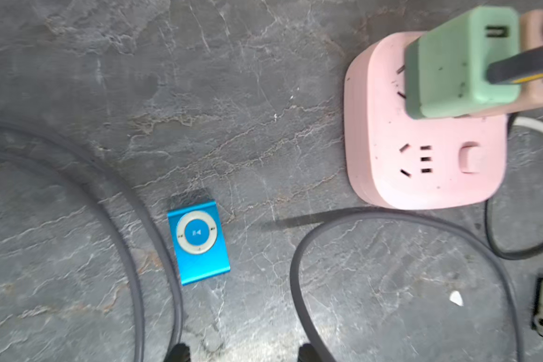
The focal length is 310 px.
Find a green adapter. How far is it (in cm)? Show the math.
Location: (449, 58)
Opposite edges: (404, 64), (499, 60)
Size in the image = sqrt((499 - 404)^2 + (64 - 60)^2) = 95 px
Real size ≈ 4.5 cm
Depth = focal length * real size / size in the image = 310 * 4.5 / 95 = 14.7 cm
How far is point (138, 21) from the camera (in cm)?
17.7
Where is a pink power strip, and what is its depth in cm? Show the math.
Location: (418, 163)
Opposite edges: (344, 120), (506, 120)
Size in the image = 506 - 344 = 162 px
Real size ≈ 9.8 cm
Depth = focal length * real size / size in the image = 310 * 9.8 / 162 = 18.8 cm
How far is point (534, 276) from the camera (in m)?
0.242
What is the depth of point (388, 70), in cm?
17.8
